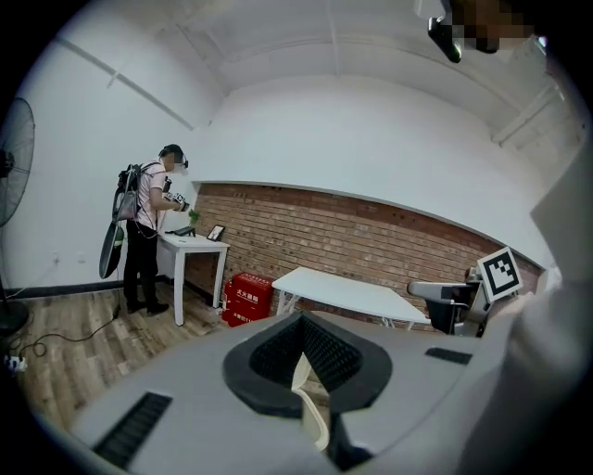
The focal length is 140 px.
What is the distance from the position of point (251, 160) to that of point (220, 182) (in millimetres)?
480

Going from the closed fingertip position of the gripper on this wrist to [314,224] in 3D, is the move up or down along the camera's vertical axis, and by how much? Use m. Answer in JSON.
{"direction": "up", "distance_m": 0.186}

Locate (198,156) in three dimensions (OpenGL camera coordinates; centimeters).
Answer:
(-134.4, 112.3, -149.8)

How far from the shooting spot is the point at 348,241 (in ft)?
3.753

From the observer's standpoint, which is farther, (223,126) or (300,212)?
(223,126)

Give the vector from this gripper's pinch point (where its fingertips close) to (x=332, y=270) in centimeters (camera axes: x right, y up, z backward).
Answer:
(28.6, -21.7, -105.2)

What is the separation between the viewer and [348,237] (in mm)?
1146

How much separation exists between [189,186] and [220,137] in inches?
29.41

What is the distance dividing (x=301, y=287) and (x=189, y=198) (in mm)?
1876

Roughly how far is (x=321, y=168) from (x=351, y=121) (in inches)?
23.72

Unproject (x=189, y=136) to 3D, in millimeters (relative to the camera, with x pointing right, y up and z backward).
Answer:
(-1425, 1345, -1314)

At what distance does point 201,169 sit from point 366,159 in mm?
1865

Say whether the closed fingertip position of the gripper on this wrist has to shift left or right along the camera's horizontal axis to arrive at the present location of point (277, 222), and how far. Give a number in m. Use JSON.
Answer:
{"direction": "left", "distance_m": 0.202}

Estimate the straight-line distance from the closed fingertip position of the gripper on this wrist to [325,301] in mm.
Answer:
533

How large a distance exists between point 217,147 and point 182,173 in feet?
1.825

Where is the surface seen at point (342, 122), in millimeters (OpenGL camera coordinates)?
(417, 1090, -1056)

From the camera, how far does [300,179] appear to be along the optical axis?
113.6cm

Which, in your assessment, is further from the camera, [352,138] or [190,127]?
[190,127]

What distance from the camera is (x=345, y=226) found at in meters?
1.159

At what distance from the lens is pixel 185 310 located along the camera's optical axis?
1.139 meters

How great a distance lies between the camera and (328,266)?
1.172m

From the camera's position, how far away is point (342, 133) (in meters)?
1.055

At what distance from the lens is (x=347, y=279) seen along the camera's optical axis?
3.560 feet

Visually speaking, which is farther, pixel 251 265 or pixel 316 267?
pixel 251 265

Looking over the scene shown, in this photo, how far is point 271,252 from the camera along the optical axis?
1308 millimetres
